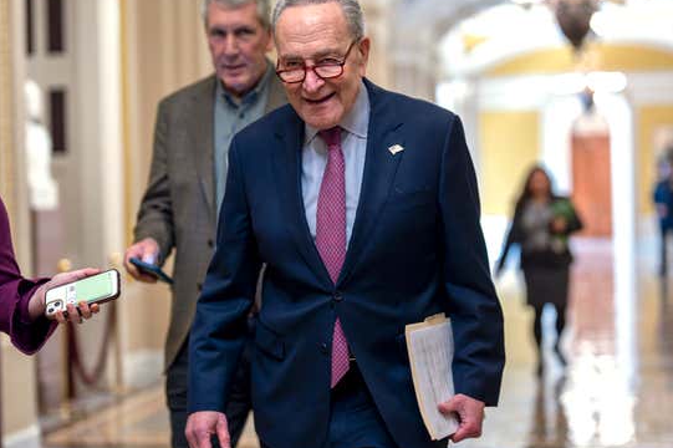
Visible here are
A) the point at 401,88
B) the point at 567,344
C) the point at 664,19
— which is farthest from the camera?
the point at 664,19

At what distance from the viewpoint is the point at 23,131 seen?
269 inches

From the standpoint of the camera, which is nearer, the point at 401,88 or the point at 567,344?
the point at 567,344

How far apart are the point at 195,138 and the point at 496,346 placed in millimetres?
1403

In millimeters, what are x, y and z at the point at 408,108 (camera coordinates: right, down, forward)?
(161, -257, 3053)

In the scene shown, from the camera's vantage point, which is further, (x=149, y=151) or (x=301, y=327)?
(x=149, y=151)

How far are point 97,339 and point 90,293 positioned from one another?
7023mm

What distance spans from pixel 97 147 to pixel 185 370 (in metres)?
5.77

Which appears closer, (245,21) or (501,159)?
(245,21)

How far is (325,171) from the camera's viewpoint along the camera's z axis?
3.04m

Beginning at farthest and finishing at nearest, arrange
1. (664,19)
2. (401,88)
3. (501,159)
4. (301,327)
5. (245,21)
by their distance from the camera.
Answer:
(501,159), (664,19), (401,88), (245,21), (301,327)

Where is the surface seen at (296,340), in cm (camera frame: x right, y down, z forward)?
(-9, 25, 298)

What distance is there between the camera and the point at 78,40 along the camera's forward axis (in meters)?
9.43

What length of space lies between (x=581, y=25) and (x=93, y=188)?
21.1 feet

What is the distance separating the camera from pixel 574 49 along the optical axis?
14.6 m

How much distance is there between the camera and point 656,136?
34524 millimetres

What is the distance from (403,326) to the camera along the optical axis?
2967mm

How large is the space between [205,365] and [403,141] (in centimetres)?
68

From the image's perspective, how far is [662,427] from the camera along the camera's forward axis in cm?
758

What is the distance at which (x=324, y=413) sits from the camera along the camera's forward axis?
9.66ft

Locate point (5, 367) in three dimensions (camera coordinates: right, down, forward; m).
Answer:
(-1.61, 0.70, 6.65)

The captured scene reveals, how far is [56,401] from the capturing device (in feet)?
29.0

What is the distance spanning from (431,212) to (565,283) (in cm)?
730
